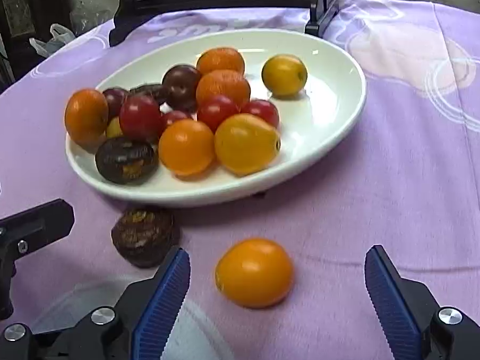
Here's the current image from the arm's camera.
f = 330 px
Moving the dark mangosteen over to the white oval plate at [330, 72] requires a horizontal shift in the frame to the right.
To place the dark mangosteen at the orange fruit at [254, 272], the robot would have to move it horizontally to the right in the image.
Judged by distance to the camera, the dark mangosteen versus the white oval plate at [330, 72] is closer.
Along the camera's depth axis, the orange fruit at [254, 272] relative to the white oval plate at [330, 72] is closer.
The way the white oval plate at [330, 72] must go, vertically in the frame, to land at the dark mangosteen is down.
